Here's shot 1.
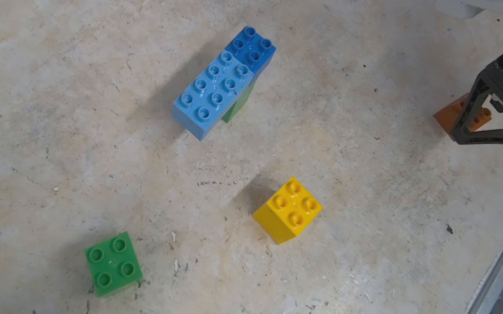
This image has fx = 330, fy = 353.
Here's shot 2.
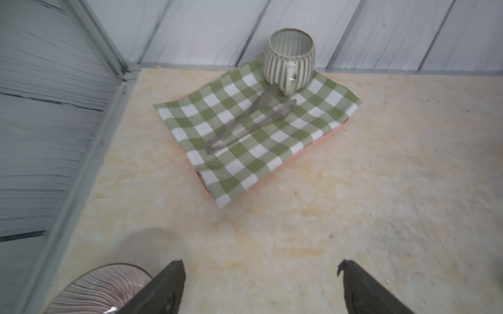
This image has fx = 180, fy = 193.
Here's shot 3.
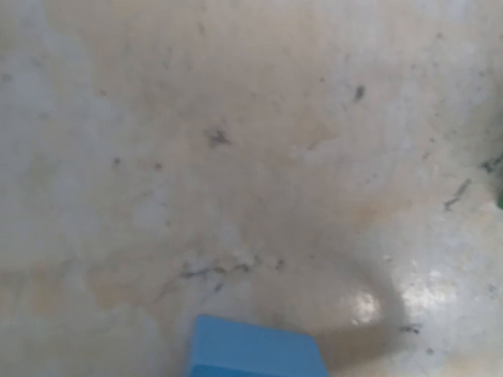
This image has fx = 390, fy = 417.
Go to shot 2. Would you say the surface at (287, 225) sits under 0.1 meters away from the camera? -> no
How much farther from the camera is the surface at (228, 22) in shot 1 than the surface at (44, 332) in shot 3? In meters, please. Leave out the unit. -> 0.258
